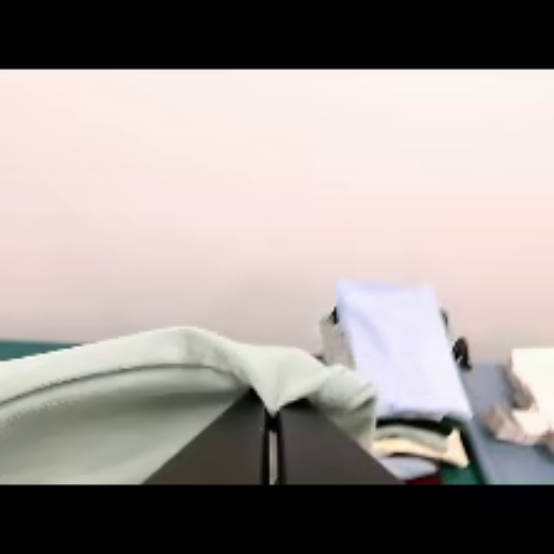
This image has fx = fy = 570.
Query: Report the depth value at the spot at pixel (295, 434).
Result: 13.1 cm.
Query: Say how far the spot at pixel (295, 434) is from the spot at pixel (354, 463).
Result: 2.0 cm.
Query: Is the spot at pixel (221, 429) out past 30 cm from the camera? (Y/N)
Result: N.
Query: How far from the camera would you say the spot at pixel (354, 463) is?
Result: 11.3 cm.
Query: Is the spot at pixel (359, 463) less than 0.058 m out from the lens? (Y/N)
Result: N.
